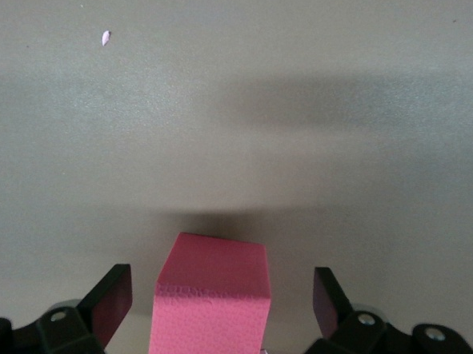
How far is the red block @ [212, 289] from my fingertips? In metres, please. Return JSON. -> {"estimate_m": 0.007}
